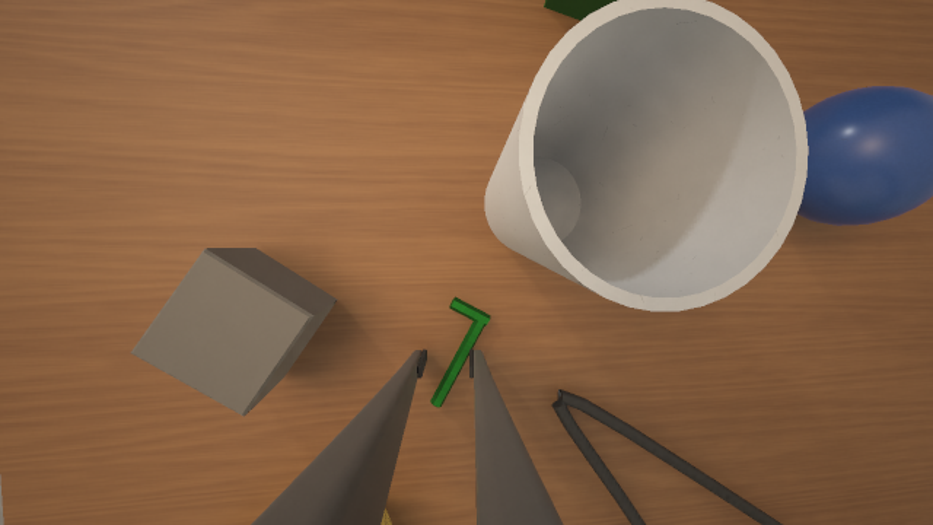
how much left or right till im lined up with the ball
Right by 15.6 cm
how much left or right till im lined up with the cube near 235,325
Left by 6.5 cm
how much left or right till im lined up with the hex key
Right by 0.6 cm
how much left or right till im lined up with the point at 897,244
Right by 23.7 cm
